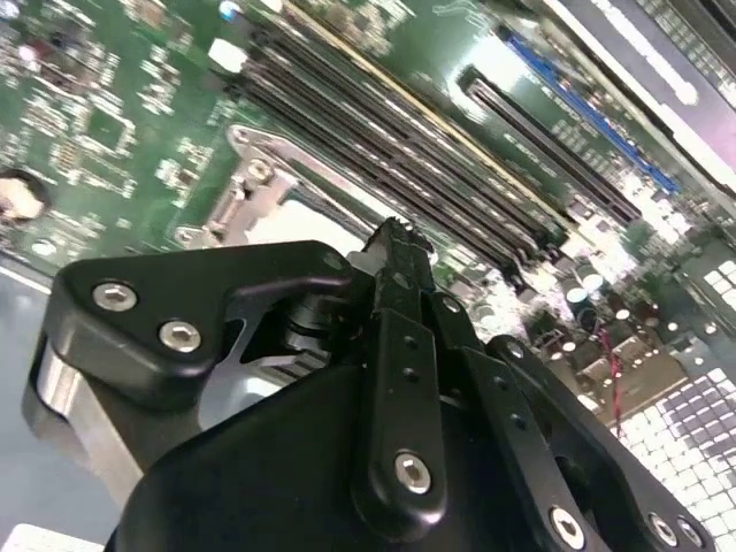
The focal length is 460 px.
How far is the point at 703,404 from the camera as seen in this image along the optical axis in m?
0.188

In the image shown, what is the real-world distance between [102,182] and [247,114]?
72 millimetres

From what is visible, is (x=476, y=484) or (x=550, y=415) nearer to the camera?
(x=476, y=484)

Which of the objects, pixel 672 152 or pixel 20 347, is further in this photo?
pixel 20 347

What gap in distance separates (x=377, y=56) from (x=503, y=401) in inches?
4.99

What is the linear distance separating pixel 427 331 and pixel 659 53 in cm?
7.6

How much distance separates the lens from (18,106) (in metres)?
0.175

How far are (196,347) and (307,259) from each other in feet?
0.133

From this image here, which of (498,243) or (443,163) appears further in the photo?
(498,243)

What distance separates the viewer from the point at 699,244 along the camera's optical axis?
0.198 metres

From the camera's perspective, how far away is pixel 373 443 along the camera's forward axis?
65 millimetres

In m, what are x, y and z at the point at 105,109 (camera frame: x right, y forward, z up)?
(-0.100, 0.174, 0.063)

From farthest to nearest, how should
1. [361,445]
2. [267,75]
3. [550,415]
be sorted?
1. [267,75]
2. [550,415]
3. [361,445]

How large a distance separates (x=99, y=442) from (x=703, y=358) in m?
0.227

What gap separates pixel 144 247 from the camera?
210mm

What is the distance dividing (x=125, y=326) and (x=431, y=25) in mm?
139

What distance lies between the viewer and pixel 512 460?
0.236 ft

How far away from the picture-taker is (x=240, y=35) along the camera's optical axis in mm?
144

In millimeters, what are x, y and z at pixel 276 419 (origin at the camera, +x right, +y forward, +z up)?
(-14, 69, -22)

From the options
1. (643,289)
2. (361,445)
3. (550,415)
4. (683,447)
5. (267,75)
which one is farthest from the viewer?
(643,289)

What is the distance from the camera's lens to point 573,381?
224 mm

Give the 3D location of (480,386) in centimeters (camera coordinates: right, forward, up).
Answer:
(2.2, 8.8, -2.2)

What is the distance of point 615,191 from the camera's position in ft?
0.592
